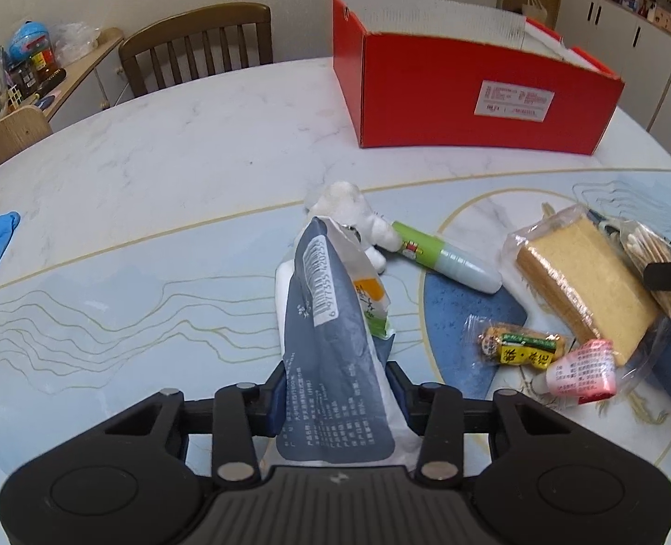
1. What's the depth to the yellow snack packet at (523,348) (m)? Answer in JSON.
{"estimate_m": 0.168}
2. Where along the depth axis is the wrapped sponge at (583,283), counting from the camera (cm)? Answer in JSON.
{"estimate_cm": 18.4}
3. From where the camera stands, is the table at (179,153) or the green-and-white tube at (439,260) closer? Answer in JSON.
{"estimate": "green-and-white tube"}
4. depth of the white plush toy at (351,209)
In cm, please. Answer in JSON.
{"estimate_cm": 20.1}
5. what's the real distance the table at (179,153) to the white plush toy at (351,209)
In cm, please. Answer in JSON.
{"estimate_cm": 21.7}
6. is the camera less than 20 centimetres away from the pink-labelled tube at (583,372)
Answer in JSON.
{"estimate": true}
